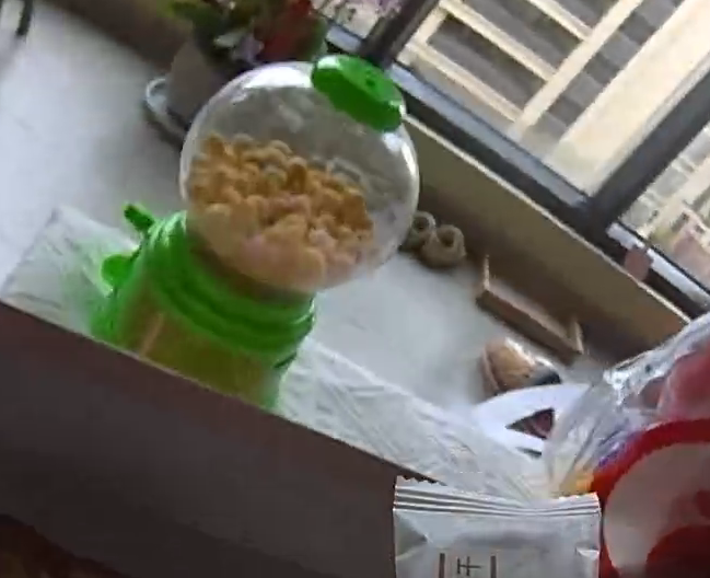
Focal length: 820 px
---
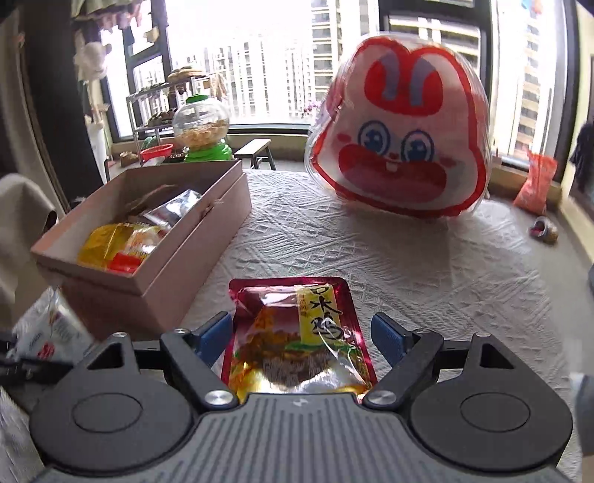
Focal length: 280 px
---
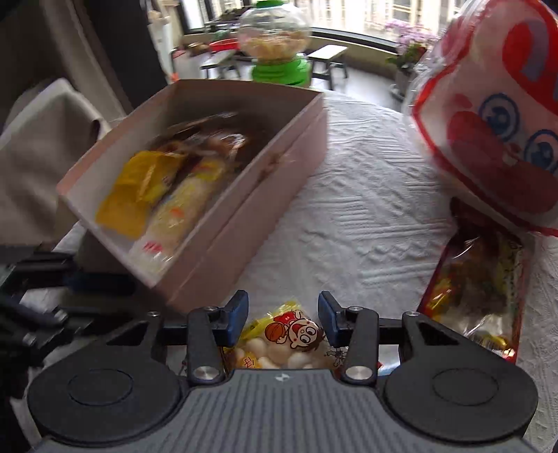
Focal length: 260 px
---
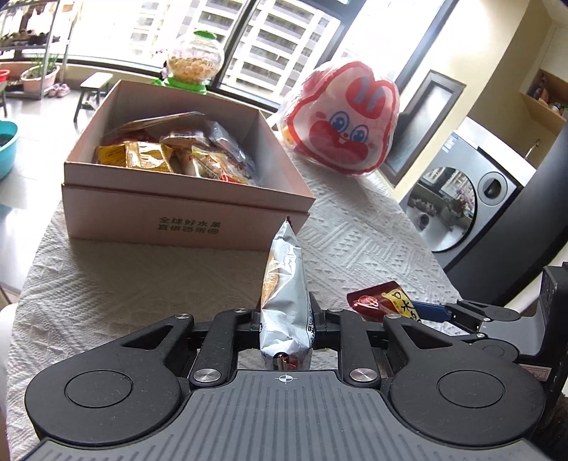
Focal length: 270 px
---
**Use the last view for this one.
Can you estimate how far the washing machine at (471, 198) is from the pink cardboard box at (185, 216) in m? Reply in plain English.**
About 1.43 metres apart.

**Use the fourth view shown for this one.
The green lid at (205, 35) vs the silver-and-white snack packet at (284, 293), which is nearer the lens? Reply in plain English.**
The silver-and-white snack packet is closer.

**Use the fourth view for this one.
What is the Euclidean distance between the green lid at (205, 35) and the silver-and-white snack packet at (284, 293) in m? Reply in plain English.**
Close to 0.38 metres.

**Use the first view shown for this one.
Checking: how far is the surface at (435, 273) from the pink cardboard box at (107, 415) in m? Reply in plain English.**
roughly 1.61 metres

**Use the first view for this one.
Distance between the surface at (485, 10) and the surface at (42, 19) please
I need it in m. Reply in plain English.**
Somewhere around 1.02 metres.

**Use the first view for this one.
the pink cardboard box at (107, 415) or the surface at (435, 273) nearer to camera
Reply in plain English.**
Going with the pink cardboard box at (107, 415).

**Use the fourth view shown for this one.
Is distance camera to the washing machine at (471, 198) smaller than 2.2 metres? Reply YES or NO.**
YES

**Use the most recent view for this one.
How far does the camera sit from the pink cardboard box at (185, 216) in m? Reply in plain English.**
0.18 metres.

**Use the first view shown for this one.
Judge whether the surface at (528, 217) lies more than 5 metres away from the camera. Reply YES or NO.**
NO

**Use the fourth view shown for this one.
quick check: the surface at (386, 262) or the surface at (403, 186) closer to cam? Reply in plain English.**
The surface at (386, 262) is nearer.

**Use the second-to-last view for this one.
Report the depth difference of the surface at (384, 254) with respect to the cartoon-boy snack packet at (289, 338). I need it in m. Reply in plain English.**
0.07 metres farther.

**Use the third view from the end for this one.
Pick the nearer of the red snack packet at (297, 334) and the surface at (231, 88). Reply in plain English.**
The red snack packet at (297, 334) is in front.

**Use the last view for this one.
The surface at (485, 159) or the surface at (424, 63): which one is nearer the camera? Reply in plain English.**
Looks like the surface at (485, 159).

